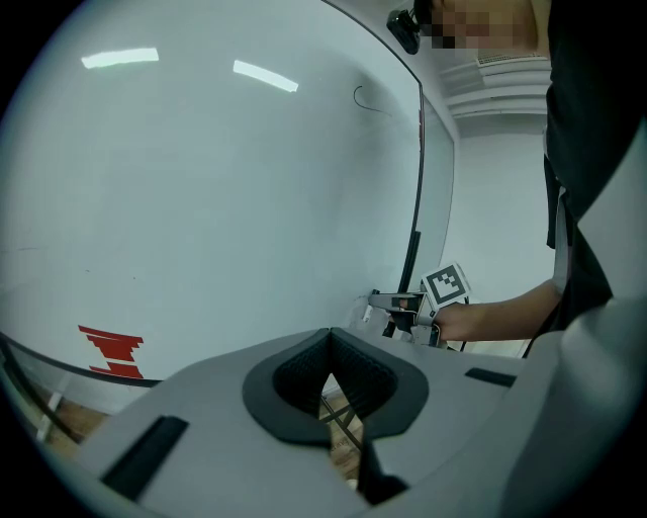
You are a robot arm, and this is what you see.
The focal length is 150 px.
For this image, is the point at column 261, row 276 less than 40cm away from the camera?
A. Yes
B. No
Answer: A. Yes
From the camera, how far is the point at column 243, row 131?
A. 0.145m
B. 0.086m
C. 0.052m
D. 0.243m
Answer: A. 0.145m
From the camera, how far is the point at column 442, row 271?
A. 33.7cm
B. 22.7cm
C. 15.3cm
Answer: B. 22.7cm
